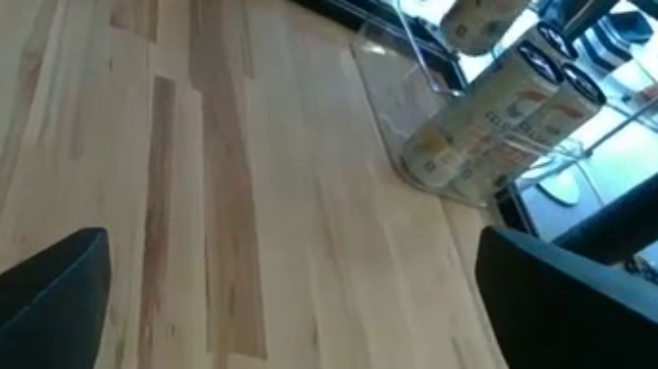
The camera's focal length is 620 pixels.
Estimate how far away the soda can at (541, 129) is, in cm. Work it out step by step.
True size ≈ 16.0 cm
Edges: (475, 198), (590, 78)
Apparent size = √((590 − 475)² + (198 − 78)²) = 166 px
Distance = focal length × true size ÷ apparent size = 620 × 16.0 ÷ 166 = 59.8 cm
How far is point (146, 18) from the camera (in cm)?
55.8
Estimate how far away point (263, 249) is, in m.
0.454
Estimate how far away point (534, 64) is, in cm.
53.7
